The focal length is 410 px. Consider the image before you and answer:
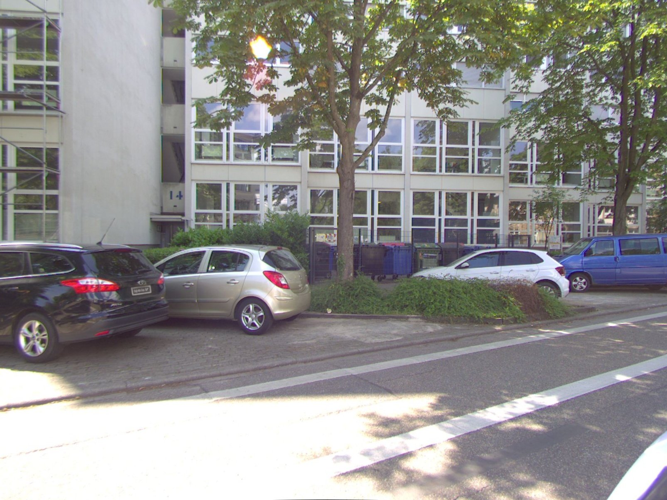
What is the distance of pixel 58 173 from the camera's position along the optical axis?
475 inches

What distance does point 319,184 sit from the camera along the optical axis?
21456 millimetres

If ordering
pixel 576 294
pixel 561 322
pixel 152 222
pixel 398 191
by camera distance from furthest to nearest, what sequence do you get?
pixel 398 191 → pixel 152 222 → pixel 576 294 → pixel 561 322

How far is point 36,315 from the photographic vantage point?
520 cm

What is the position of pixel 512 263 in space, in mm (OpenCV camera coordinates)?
(4507, 322, 10498)

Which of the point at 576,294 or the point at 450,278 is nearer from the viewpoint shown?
the point at 450,278

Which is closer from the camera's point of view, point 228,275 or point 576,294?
point 228,275

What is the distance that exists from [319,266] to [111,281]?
10832 mm

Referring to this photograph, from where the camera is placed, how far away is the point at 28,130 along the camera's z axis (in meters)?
12.0

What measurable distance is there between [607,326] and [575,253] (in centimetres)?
720

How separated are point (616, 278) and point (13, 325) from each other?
626 inches

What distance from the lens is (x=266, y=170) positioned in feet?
64.1

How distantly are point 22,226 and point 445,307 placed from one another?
12.3 m

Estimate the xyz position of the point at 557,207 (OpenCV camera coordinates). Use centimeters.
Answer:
(1265, -232, 2349)

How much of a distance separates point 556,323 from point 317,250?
364 inches

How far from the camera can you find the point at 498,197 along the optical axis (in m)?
24.2

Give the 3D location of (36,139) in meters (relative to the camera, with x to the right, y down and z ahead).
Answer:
(-8.80, -3.14, 12.08)

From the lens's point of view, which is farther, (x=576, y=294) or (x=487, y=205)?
(x=487, y=205)

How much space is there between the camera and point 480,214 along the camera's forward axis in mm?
22347

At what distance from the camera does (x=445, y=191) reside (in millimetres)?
26655

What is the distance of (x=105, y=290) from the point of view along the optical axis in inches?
209

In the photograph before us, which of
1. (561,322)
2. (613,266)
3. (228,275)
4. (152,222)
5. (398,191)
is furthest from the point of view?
(398,191)

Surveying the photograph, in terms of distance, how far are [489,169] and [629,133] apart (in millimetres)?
7340
